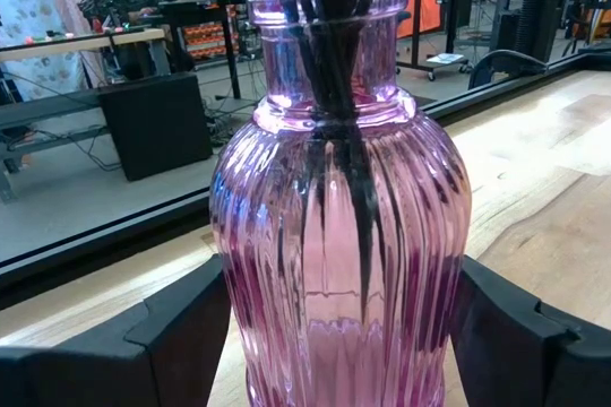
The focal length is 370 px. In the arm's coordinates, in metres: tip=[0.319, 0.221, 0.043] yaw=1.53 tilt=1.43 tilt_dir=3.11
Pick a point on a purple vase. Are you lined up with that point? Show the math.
Purple vase: at (340, 249)
Spot straight below the gripper: (333, 387)
Offset right in the image ≈ 0.000 m
Offset up in the image ≈ -0.025 m (as if seen from straight overhead; perspective puts the point's pixel above the landing spot)
Image right, in the arm's axes = (cos(yaw), sin(yaw)) = (cos(1.53), sin(1.53)) = (0.041, 0.999)
Image up, in the arm's axes = (-sin(yaw), cos(yaw)) = (-0.999, 0.041)
Move = offset right × image right + offset up × image up = 0.000 × (0.041, 0.999) + (-0.025) × (-0.999, 0.041) = (0.025, -0.001) m
Target = tip + move = (0.319, 0.221) + (0.025, -0.001) = (0.344, 0.220) m
Distance to move = √(0.025² + (-0.001)²) = 0.025 m
Lined up (within 0.02 m)? 0.025 ≥ 0.02, so no
